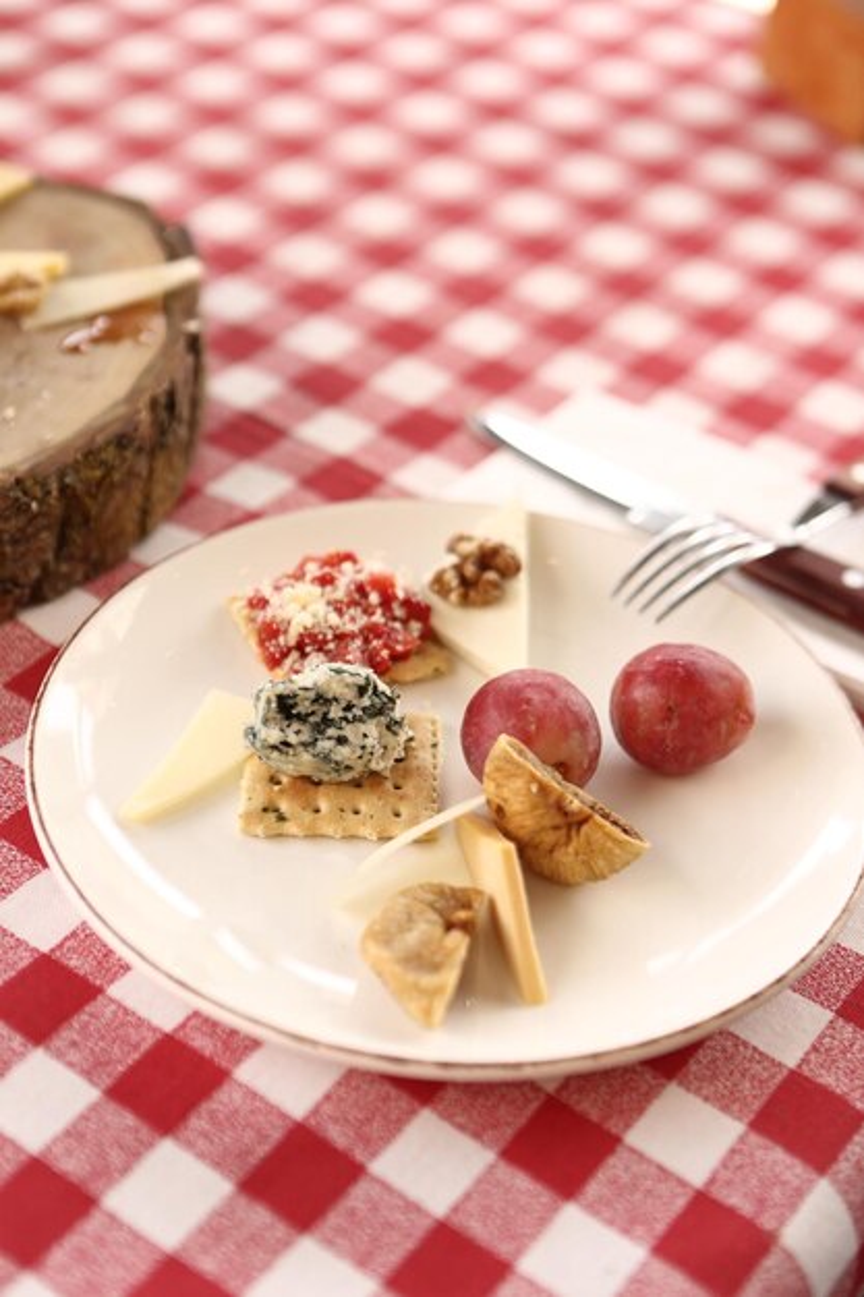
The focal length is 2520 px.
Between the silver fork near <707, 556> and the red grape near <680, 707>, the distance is 9.2 cm.
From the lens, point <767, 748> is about 65.7 cm away.
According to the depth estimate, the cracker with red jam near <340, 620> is 67.7 cm from the camera.
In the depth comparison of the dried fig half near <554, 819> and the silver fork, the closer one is the dried fig half.
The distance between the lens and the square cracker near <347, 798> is 62.9 cm.
